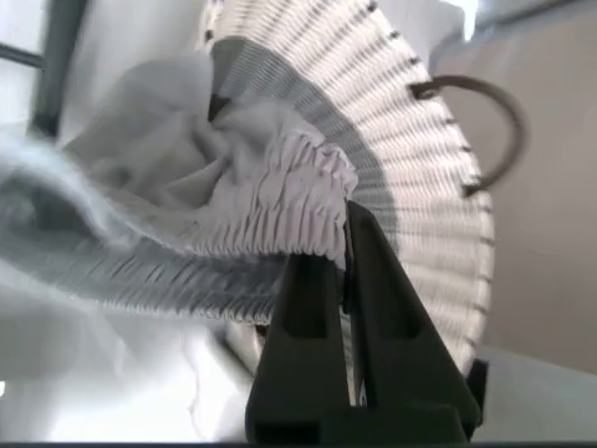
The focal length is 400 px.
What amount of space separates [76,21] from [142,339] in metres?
0.527

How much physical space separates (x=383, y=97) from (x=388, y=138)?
63mm

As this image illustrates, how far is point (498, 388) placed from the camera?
1.088 meters

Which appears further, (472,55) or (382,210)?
(472,55)

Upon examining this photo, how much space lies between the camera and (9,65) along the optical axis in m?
0.582

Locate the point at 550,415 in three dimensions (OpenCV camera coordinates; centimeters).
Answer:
(61.5, 46.7, 96.9)

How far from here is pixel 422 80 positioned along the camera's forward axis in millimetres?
410

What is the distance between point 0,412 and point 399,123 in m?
0.703

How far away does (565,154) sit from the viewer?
885 millimetres

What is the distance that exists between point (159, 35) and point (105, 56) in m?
0.105

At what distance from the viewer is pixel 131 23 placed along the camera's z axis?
2.201 ft

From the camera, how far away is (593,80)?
85.6cm

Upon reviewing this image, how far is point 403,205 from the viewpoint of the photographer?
0.561m

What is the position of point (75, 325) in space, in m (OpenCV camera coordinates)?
(-0.360, 0.163, 0.644)

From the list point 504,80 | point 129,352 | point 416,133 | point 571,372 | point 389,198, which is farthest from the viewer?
point 504,80

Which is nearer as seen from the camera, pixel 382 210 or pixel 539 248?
pixel 382 210

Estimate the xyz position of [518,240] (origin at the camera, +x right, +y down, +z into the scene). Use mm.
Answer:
(519, 39, 945)

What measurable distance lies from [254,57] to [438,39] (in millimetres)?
861

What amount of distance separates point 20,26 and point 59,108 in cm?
12.4

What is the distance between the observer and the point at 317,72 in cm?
48.2

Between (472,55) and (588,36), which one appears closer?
(588,36)

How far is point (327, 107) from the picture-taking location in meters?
0.529

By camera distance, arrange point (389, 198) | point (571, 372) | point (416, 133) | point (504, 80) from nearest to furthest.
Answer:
point (416, 133) → point (389, 198) → point (571, 372) → point (504, 80)
